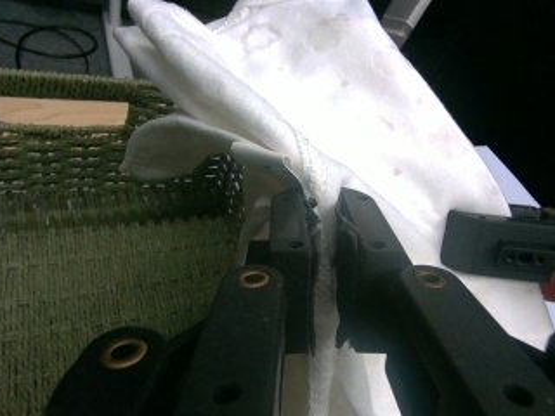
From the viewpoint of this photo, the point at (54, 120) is 350 millimeters away.
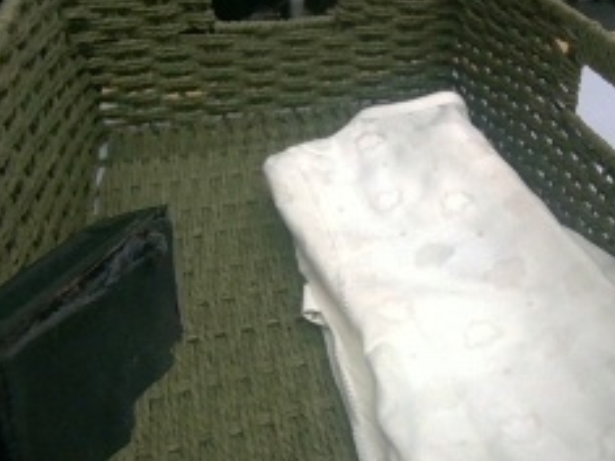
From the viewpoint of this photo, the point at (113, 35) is 363 millimeters away.
